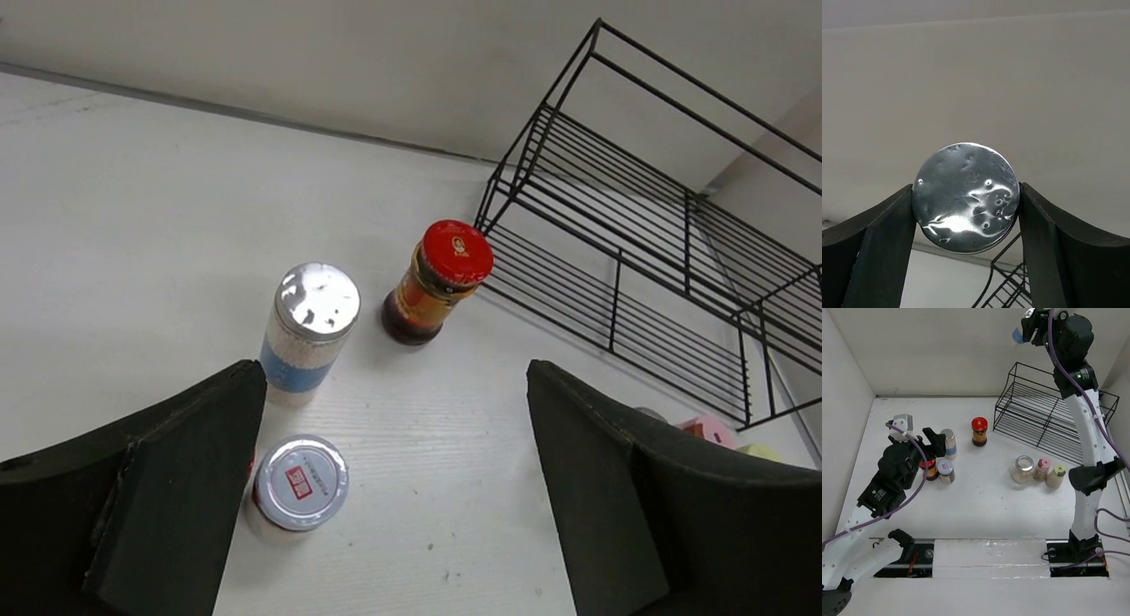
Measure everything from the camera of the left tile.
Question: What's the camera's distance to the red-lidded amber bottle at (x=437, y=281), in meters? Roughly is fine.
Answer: 0.42

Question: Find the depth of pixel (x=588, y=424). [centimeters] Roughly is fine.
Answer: 10

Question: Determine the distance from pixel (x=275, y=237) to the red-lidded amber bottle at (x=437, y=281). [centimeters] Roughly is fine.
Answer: 20

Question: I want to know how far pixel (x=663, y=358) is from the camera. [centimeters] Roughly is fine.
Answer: 65

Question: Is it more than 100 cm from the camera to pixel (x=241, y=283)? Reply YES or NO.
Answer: NO

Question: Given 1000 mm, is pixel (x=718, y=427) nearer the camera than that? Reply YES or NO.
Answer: YES

